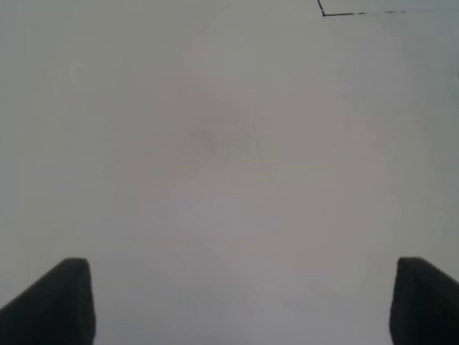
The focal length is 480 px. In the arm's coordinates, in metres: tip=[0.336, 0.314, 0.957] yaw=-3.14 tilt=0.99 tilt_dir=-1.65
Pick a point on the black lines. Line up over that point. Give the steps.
Black lines: pixel (324, 14)
Going straight down, the gripper lands: below the picture
Offset right in the picture ≈ 0.123 m
Offset up in the picture ≈ 0.373 m
Picture right, in the arm's axes = (cos(yaw), sin(yaw)) = (cos(-3.14), sin(-3.14)) = (-1.000, -0.002)
Picture up, in the arm's axes = (-sin(yaw), cos(yaw)) = (0.002, -1.000)
Move = offset right × picture right + offset up × picture up = 0.123 × (-1.000, -0.002) + 0.373 × (0.002, -1.000) = (-0.122, -0.373) m
Target = tip + move = (0.336, 0.314) + (-0.122, -0.373) = (0.214, -0.059) m
Length of the move = √((-0.122)² + (-0.373)²) = 0.392 m
Already lined up (within 0.02 m)? 0.392 ≥ 0.02, so no
